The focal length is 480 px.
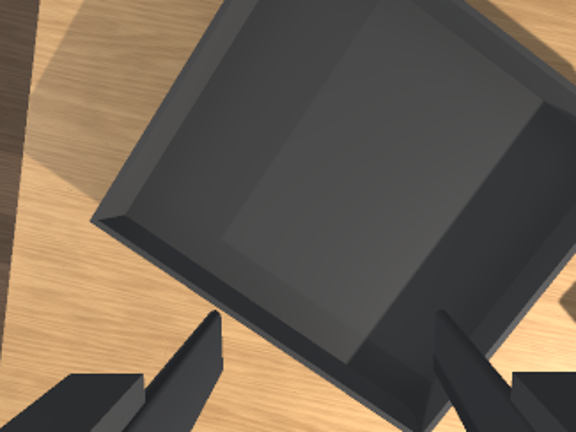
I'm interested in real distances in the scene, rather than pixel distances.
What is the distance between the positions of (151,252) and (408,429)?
0.25m

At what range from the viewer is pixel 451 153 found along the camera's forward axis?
1.285 feet

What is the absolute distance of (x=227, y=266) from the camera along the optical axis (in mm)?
421

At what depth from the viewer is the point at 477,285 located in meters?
0.40

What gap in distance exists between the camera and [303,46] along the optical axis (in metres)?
0.40

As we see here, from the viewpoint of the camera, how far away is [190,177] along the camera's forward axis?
418mm

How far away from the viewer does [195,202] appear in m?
0.42

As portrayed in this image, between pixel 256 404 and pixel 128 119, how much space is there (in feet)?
0.89

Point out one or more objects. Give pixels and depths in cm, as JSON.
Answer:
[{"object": "tray", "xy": [365, 167], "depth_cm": 40.1}]

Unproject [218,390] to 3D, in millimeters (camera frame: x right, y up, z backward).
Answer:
(-63, -159, -435)

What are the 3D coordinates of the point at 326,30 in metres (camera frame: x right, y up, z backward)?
(0.031, 0.145, -0.396)

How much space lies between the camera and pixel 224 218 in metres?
0.42

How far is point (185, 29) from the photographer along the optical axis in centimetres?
41.1

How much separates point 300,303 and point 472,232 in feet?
0.52
